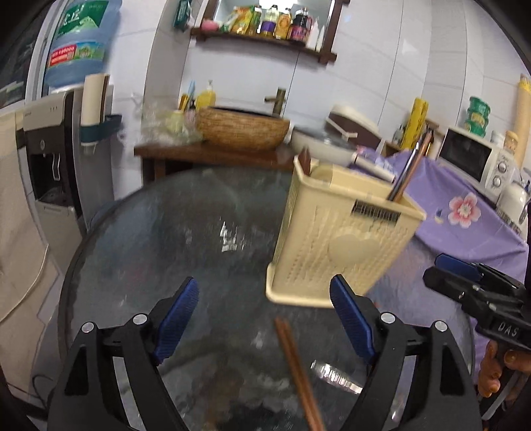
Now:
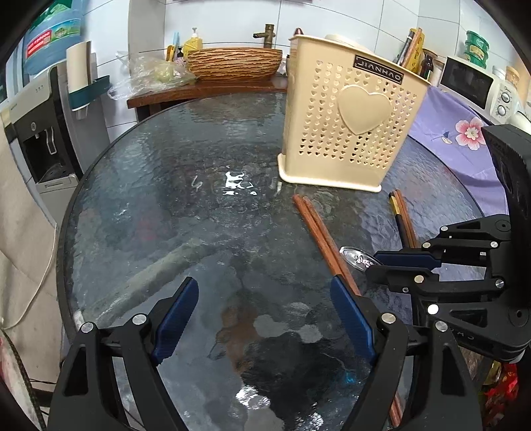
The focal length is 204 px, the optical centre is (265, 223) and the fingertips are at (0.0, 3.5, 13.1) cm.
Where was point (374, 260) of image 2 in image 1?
[341, 371]
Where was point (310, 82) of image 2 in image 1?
[306, 224]
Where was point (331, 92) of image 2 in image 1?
[325, 234]
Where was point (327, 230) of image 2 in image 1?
[300, 352]
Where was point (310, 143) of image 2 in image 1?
[298, 271]
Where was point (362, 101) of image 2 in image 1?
[353, 243]
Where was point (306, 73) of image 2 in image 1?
[303, 216]
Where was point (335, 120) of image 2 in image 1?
[323, 256]
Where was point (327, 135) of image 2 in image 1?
[314, 267]
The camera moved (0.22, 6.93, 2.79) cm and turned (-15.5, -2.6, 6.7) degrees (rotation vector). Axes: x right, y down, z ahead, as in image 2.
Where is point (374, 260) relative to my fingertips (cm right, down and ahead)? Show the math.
In image 1: (341, 371)
Lens distortion: too large to triangulate
Depth by eye ≈ 15.3 cm
Right of the camera ≈ 9.3 cm
Down from the camera ≈ 3.1 cm
Offset = (right, down, depth) - fingertips = (9.3, 3.1, 15.3) - (0.0, 3.5, 13.1) = (9.3, -0.4, 2.2) cm
Between the fingers? no
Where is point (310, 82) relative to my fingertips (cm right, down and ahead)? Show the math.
In image 1: (306, 224)
Lens distortion: too large to triangulate
Depth by eye ≈ 13.8 cm
Right of the camera ≈ 3.8 cm
Down from the camera ≈ -11.8 cm
Offset = (right, down, depth) - fingertips = (3.8, -11.8, 13.8) - (0.0, 3.5, 13.1) = (3.8, -15.3, 0.7) cm
Between the fingers? no
